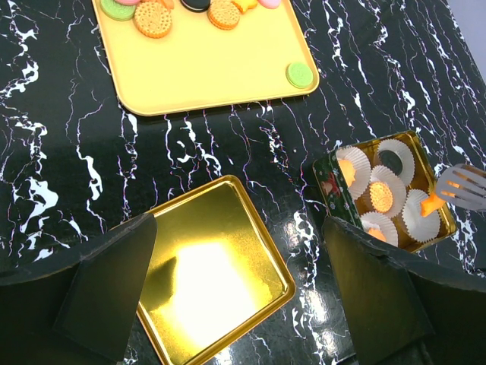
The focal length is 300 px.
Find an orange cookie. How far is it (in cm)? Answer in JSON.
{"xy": [153, 18], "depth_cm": 39.8}
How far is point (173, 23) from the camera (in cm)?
42.1
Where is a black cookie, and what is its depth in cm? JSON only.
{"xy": [390, 160], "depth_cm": 47.0}
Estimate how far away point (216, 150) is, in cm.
39.6
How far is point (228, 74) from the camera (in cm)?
43.0
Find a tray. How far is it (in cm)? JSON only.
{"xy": [218, 277], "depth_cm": 35.3}
